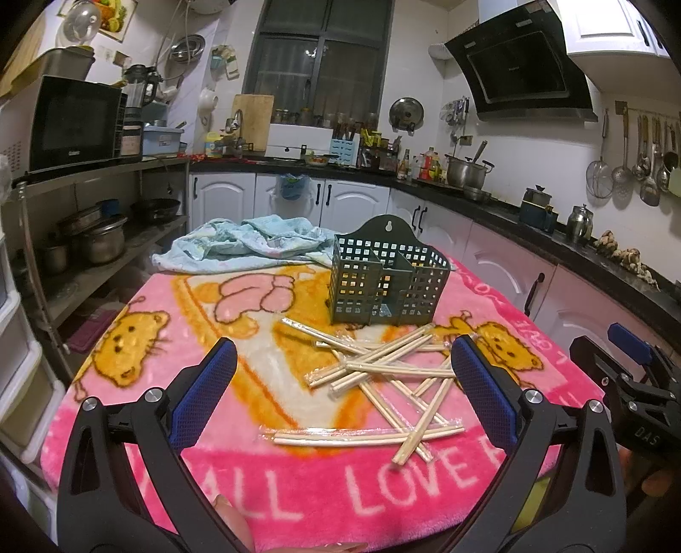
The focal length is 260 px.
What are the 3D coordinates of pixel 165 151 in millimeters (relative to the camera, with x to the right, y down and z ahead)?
(-922, -631, 1054)

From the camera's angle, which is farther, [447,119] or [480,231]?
[447,119]

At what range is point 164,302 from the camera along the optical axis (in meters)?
0.363

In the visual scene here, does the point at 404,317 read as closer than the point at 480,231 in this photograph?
Yes

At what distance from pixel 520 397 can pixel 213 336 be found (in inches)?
13.86

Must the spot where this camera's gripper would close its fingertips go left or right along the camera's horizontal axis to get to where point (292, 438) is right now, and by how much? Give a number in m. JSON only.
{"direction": "left", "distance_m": 0.045}

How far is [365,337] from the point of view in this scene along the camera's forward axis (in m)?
0.374

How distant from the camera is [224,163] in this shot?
4.382 feet

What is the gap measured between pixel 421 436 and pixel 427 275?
0.781 feet

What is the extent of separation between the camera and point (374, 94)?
5.993ft

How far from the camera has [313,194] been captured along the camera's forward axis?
1.508 metres

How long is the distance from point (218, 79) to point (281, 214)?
4.368ft

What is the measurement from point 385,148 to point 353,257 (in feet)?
5.789

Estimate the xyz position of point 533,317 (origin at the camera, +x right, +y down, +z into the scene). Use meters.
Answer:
(0.509, 0.125, 0.547)

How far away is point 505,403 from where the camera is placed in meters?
0.064

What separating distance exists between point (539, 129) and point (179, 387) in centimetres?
161.1

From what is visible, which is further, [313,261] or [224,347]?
[313,261]

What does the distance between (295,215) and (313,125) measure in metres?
0.892

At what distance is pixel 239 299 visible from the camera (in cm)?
41.6

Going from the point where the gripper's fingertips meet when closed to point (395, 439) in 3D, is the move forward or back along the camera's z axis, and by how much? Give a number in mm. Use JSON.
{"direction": "forward", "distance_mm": 81}

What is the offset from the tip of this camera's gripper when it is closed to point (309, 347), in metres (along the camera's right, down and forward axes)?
(-0.041, 0.068, 0.209)

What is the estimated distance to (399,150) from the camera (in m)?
1.968

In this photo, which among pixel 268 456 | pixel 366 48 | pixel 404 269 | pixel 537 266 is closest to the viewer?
pixel 268 456

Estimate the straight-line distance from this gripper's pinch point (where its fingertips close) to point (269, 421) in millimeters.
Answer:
162

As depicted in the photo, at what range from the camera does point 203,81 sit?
1.288 m

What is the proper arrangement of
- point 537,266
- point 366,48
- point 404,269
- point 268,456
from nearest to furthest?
point 268,456 → point 404,269 → point 537,266 → point 366,48

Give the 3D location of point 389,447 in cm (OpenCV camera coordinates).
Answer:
(4.8, 17.2, 21.0)
